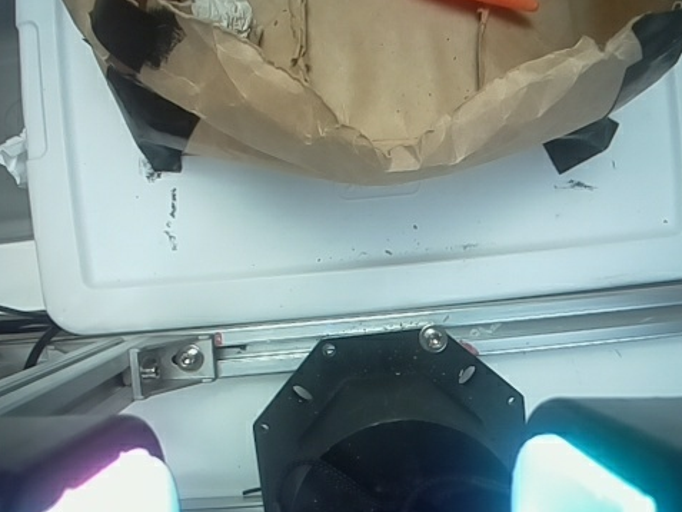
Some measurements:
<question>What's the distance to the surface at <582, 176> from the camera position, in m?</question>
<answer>0.305 m.</answer>
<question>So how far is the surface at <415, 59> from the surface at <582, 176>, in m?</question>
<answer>0.131 m.</answer>
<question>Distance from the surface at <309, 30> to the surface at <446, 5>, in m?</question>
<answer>0.084 m.</answer>
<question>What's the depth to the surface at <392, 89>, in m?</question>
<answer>0.287 m.</answer>
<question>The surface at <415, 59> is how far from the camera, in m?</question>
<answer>0.287 m.</answer>
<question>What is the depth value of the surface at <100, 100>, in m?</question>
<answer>0.312 m.</answer>
